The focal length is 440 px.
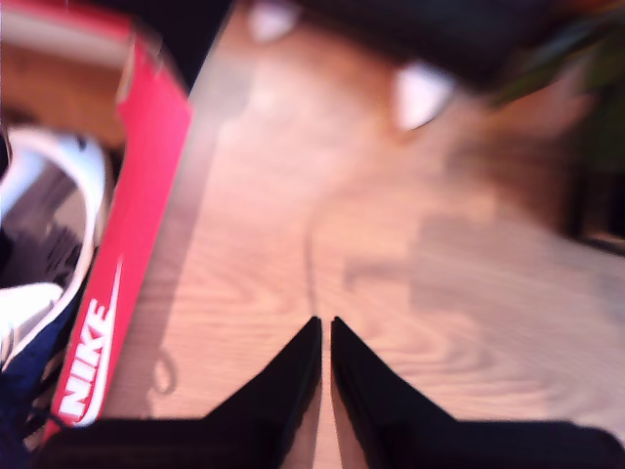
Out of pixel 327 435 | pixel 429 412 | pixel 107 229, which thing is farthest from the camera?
pixel 327 435

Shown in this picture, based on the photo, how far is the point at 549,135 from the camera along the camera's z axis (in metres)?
0.34

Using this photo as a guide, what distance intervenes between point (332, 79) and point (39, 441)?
0.30m

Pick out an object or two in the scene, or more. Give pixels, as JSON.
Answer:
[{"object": "blue shoe", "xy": [39, 283]}]

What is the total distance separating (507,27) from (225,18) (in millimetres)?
202

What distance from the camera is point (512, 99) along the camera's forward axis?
0.33 m

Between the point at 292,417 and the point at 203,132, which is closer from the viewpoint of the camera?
the point at 292,417

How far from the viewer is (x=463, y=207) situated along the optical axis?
33.2 centimetres

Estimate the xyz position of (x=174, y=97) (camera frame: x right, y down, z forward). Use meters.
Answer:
(-0.089, -0.085, 0.275)

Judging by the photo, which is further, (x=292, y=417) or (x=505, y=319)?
(x=505, y=319)

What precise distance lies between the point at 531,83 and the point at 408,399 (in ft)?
1.00

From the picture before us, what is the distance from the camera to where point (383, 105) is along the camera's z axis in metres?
0.34

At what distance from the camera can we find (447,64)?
1.059 feet

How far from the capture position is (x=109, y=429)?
56mm

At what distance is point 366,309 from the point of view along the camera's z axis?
32.2 cm

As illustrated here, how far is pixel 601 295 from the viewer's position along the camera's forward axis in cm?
33.0

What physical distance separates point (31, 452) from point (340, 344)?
0.24 meters

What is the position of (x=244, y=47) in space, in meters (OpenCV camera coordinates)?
(-0.055, -0.140, 0.332)
